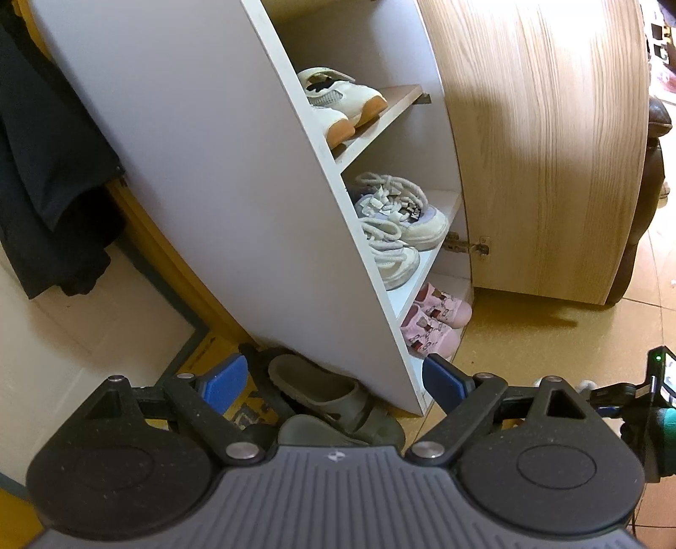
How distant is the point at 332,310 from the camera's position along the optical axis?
38.7cm

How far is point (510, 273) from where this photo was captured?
547 millimetres

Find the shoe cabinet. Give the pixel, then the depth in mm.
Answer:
[236, 169], 265 mm

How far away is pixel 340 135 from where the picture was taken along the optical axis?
23.9 cm

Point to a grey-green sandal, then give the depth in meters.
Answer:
(325, 397), 0.541 meters

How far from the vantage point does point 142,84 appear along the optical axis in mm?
231

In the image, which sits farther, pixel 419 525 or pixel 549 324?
pixel 549 324

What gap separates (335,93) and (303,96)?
11.0 centimetres

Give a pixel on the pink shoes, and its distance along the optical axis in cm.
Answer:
(435,321), 54.1 cm

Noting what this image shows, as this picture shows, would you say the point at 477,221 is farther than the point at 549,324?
No

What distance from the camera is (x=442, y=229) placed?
0.40 m

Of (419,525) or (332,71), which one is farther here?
(332,71)

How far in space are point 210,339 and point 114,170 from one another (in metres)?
0.64

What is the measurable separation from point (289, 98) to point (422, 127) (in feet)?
1.05

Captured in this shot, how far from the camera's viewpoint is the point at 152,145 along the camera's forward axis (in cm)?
31.6

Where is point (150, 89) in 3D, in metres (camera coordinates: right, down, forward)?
(-0.182, -0.188, 0.232)

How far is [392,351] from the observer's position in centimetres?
38.6

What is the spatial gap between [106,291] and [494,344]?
0.95 meters

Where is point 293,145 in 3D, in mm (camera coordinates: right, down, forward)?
(-29, -93, 207)

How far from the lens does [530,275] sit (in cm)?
52.2
